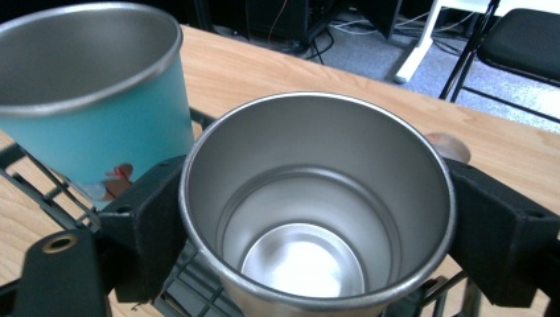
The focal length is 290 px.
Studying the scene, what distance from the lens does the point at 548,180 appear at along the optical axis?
26.2 cm

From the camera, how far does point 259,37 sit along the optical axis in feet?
5.278

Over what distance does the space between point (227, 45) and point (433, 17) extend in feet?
4.725

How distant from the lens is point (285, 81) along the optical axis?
0.379m

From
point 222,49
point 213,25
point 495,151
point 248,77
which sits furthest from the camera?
point 213,25

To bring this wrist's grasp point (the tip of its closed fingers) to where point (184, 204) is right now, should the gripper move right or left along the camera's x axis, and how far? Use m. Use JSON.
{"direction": "left", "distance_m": 0.033}

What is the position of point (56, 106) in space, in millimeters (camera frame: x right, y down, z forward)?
(-71, -17, 90)

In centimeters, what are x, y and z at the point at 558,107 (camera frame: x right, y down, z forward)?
(122.6, -22.3, 125.8)

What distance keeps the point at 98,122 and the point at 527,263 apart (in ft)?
0.423

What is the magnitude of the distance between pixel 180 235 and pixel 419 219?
2.85 inches

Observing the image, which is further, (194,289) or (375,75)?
(375,75)

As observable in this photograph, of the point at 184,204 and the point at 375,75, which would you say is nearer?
the point at 184,204

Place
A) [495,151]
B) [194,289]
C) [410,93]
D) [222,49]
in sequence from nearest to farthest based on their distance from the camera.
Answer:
1. [194,289]
2. [495,151]
3. [410,93]
4. [222,49]

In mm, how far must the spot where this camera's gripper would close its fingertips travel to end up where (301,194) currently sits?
19

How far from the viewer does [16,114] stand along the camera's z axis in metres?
0.090

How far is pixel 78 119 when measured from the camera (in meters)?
0.097

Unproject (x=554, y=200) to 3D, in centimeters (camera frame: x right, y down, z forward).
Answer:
(23.9, 3.6, 24.9)

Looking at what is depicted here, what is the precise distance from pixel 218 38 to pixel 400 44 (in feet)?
5.099

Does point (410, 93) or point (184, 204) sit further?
point (410, 93)

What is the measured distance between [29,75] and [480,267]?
19.0 cm

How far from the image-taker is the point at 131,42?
0.153 m

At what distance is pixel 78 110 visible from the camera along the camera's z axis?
9.4 centimetres

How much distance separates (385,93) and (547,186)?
0.183 meters

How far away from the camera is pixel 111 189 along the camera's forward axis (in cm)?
13.3

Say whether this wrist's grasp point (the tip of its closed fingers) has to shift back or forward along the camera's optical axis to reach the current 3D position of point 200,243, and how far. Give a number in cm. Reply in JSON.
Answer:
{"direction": "back", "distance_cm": 4.7}

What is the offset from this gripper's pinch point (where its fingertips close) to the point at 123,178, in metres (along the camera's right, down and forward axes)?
(-0.080, 0.003, 0.018)

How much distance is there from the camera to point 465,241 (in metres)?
0.073
